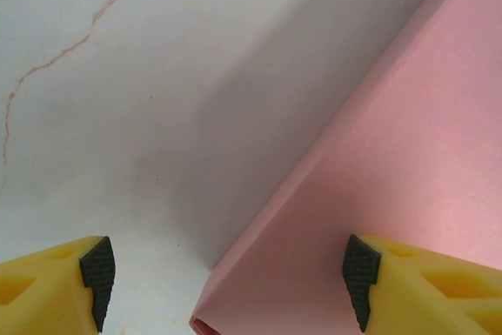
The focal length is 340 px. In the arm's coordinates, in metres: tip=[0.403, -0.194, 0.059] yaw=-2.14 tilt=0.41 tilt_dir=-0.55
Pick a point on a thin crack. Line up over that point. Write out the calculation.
Thin crack: pixel (407, 8)
Going straight down, the gripper lands at: (231, 211)
Offset right in the image ≈ 0.066 m
Offset up in the image ≈ 0.077 m
Image right, in the arm's axes = (cos(yaw), sin(yaw)) = (cos(-2.14), sin(-2.14)) = (-0.539, -0.842)
Image up, in the arm's axes = (-sin(yaw), cos(yaw)) = (0.842, -0.539)
Move = offset right × image right + offset up × image up = 0.066 × (-0.539, -0.842) + 0.077 × (0.842, -0.539) = (0.029, -0.097) m
Target = tip + move = (0.403, -0.194) + (0.029, -0.097) = (0.432, -0.291) m
Distance to move = √(0.029² + (-0.097)²) = 0.101 m
Lined up to begin with (within 0.02 m)? 0.101 ≥ 0.02, so no
